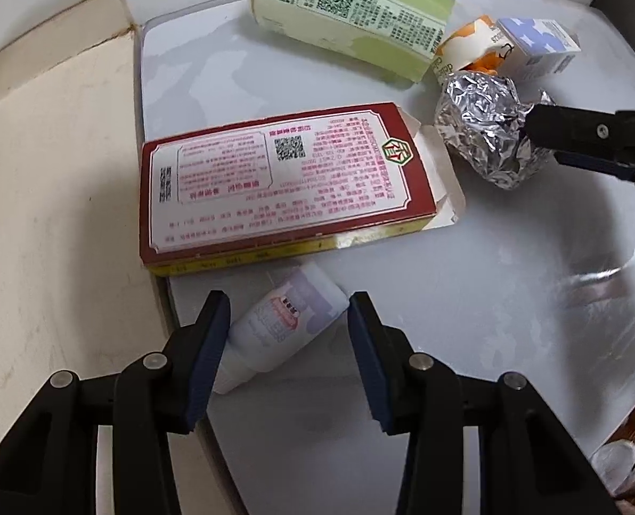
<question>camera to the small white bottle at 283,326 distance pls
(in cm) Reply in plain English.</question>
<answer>The depth of the small white bottle at 283,326 is 11.4 cm.</answer>
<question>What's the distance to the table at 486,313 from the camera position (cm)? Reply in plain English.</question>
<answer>By my estimate, the table at 486,313 is 13.7 cm from the camera.</answer>
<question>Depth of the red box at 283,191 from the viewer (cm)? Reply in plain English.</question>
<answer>From where the picture was taken, the red box at 283,191 is about 11.7 cm away.</answer>
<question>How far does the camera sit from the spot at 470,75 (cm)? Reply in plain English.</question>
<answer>The spot at 470,75 is at a depth of 12.4 cm.</answer>
